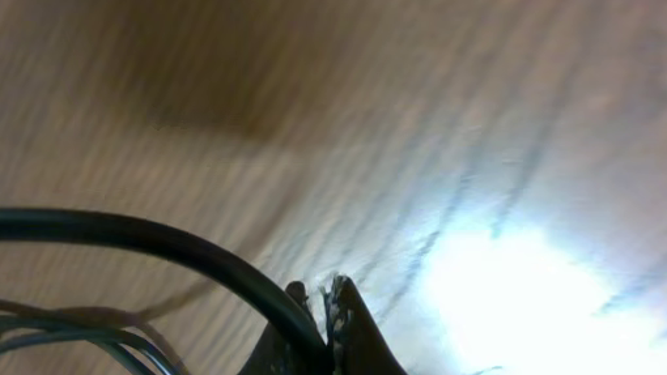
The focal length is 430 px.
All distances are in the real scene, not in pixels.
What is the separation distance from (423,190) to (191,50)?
0.285 ft

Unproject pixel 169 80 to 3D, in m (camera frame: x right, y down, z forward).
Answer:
(-0.052, -0.034, 0.131)

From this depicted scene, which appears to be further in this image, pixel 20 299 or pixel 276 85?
pixel 20 299

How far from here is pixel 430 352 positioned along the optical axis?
162mm

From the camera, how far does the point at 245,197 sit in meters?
0.143

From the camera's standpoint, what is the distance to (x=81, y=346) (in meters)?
0.160

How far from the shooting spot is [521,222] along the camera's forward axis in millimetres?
147

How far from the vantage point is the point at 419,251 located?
14.9 centimetres

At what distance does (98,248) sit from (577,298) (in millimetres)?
171

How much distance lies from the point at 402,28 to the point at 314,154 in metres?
0.048

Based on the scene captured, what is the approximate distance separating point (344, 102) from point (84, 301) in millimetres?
121

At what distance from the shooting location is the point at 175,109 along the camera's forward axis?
13.4 centimetres

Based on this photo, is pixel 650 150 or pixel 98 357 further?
pixel 98 357

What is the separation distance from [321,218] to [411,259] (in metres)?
0.035

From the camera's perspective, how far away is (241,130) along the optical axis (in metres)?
0.136

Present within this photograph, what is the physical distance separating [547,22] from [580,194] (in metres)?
0.057

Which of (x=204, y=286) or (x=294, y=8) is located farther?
(x=204, y=286)

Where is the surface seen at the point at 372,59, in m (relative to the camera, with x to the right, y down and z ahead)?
(0.012, -0.040, 0.130)

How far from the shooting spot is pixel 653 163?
0.141 meters

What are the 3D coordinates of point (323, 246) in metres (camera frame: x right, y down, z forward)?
(-0.004, 0.020, 0.149)

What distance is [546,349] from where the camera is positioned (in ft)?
0.531
